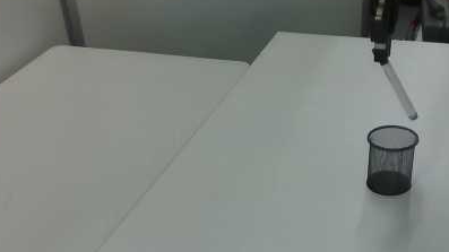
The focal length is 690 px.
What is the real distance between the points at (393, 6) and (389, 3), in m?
0.019
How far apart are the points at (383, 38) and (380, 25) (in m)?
0.034
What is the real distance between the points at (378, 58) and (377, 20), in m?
0.091
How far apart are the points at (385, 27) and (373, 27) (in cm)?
1.7
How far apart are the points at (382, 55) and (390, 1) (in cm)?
9.3
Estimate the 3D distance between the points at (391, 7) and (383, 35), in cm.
4.5
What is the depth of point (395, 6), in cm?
105.4
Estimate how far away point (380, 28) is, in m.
1.047
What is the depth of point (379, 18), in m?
1.032
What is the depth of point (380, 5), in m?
1.040
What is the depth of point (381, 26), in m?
1.039
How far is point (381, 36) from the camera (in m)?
1.074
